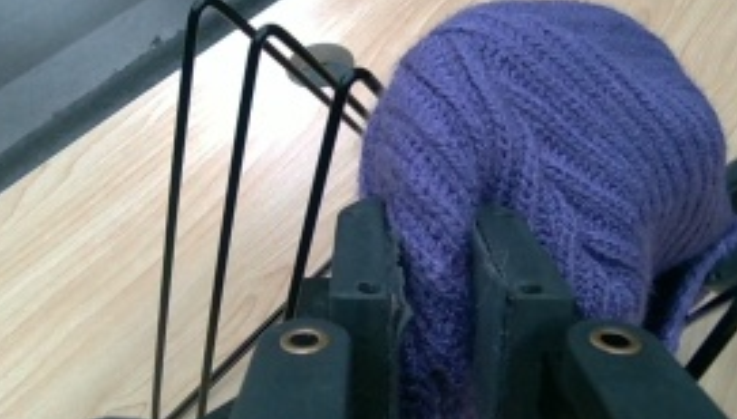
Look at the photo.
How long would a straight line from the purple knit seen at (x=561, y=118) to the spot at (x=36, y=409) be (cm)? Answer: 28.5
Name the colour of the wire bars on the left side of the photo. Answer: The wire bars are black.
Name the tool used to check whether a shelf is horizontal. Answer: A spirit level
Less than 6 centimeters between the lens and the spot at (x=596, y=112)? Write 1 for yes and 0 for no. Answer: 0
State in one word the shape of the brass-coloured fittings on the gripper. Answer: Round
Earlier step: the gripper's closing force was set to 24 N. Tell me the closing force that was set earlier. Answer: 24 N
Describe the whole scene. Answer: A dark gripper is holding a purple knitted item between its two jaws. Black wire bars stand beside it, above a light surface with wood grain. A dark grey area fills the top left corner.
